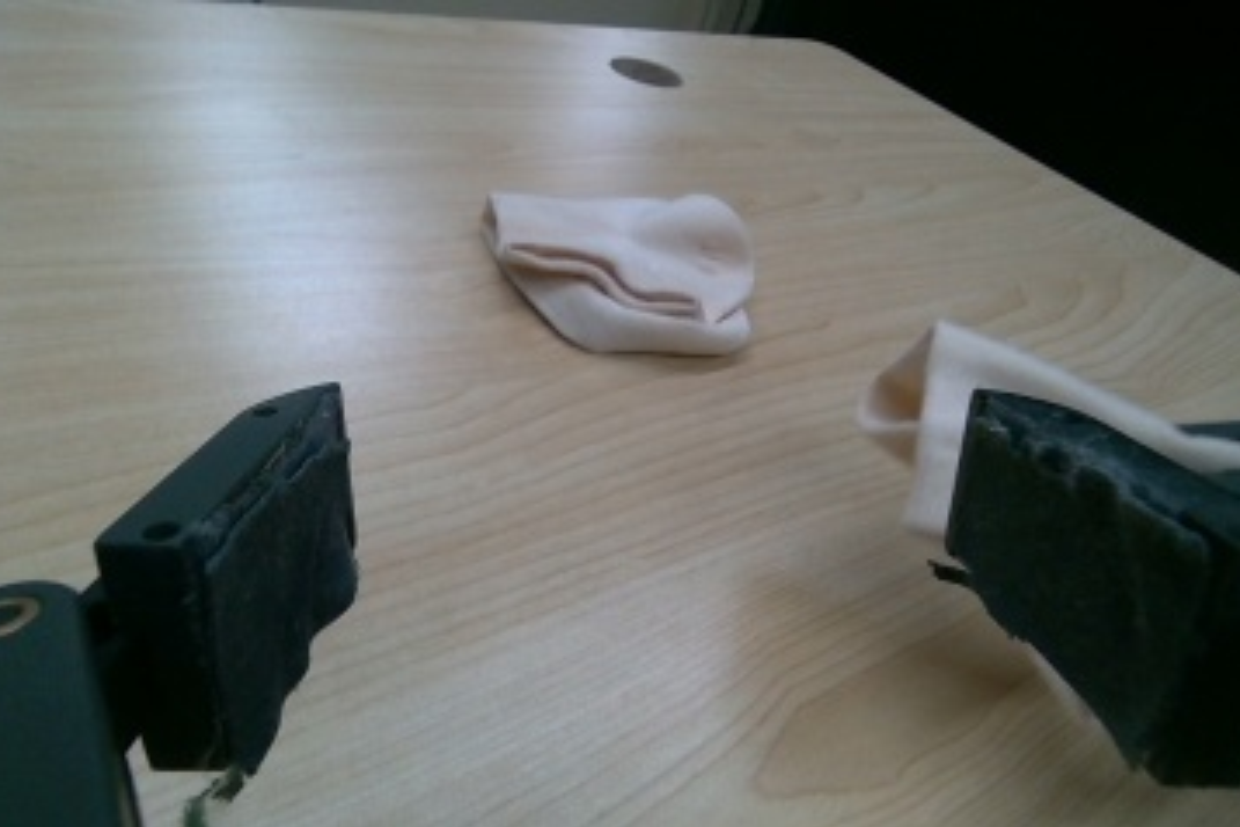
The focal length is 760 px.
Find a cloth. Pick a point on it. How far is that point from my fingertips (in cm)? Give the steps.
Where the fingertips would meet: at (641, 467), depth ≈ 11.4 cm
Cloth: at (630, 269), depth ≈ 26.0 cm
Forward = object depth − fingertip depth = 26.0 − 11.4 = 14.6 cm
Right of the fingertips ≈ 0.9 cm
Down from the fingertips ≈ -5.8 cm
Straight-line distance = √(forward² + right² + down²) = √(14.6² + 0.9² + (-5.8)²) = 15.7 cm
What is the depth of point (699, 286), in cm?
27.4
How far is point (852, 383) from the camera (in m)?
0.273
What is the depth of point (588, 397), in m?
0.236
